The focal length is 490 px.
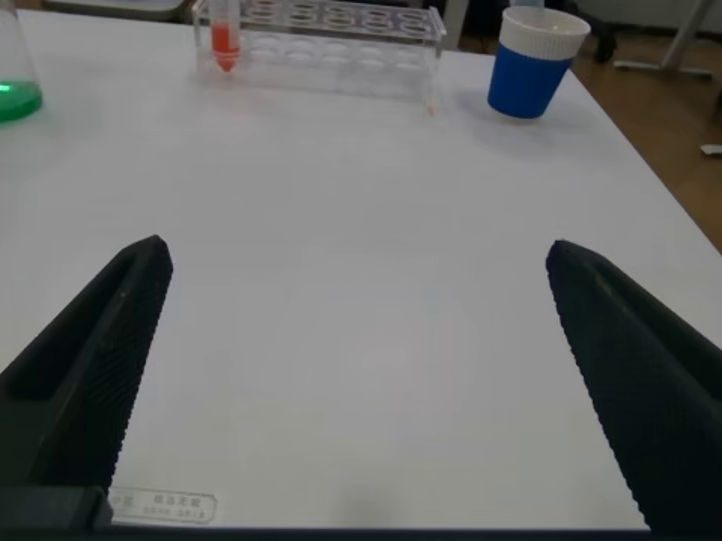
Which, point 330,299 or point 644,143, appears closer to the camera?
point 330,299

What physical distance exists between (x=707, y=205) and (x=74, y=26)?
204.5 cm

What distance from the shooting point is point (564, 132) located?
20.05 inches

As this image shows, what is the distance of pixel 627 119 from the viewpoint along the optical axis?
233.3 centimetres

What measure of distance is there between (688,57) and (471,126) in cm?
338.6

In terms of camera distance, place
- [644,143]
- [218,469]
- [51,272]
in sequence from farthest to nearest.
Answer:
[644,143] → [51,272] → [218,469]

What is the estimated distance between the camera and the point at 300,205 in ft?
1.214

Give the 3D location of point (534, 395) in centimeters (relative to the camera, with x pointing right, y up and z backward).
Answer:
(9.5, -6.9, -27.5)

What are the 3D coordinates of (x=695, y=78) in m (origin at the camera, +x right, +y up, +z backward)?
(1.846, 1.062, -2.849)

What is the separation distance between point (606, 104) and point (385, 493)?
2.660 metres

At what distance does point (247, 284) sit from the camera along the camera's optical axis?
304mm

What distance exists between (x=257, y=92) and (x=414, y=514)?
0.423 m

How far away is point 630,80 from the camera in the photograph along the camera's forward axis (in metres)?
2.719

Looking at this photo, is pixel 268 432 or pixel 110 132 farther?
pixel 110 132

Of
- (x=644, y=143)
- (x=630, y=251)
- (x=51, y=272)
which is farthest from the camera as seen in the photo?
(x=644, y=143)

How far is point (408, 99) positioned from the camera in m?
0.519

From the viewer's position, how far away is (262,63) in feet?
1.666

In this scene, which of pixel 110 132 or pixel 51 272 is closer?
pixel 51 272

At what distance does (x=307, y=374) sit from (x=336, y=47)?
37.2 cm

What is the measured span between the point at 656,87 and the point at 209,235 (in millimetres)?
3000

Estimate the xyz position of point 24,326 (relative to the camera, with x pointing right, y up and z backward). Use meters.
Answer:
(-0.188, -0.032, -0.257)

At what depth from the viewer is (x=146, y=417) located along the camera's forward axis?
23.1 cm

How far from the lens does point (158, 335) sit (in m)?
0.267
